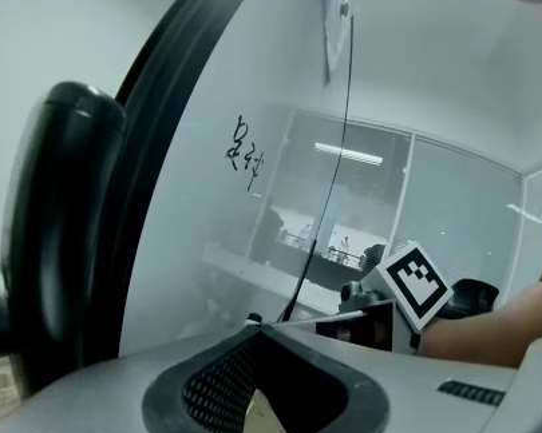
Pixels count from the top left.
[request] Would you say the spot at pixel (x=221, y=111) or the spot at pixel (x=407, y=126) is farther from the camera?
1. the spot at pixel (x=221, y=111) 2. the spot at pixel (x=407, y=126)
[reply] 2.
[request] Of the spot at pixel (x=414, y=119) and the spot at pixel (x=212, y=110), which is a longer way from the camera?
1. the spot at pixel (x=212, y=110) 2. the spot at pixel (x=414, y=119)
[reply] 2.
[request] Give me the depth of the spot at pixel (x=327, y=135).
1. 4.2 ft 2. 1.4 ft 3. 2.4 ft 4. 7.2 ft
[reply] 2.
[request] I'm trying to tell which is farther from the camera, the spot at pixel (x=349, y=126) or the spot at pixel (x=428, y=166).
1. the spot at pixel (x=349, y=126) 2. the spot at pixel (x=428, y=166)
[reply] 1.
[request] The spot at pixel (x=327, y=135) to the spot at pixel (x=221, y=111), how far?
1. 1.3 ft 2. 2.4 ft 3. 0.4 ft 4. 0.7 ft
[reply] 1.
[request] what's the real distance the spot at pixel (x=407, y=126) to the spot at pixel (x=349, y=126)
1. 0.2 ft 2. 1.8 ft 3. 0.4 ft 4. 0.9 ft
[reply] 2.
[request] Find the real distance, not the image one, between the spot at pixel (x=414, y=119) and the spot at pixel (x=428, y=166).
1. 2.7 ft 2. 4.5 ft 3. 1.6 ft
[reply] 3.
